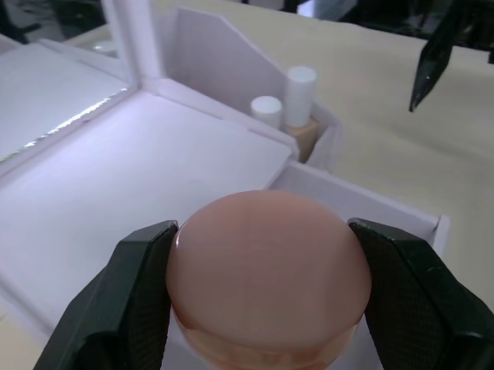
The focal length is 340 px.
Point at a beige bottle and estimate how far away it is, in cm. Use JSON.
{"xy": [268, 274], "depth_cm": 8.5}
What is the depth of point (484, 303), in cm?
6.3
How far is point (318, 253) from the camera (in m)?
0.09
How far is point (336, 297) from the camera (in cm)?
8.0
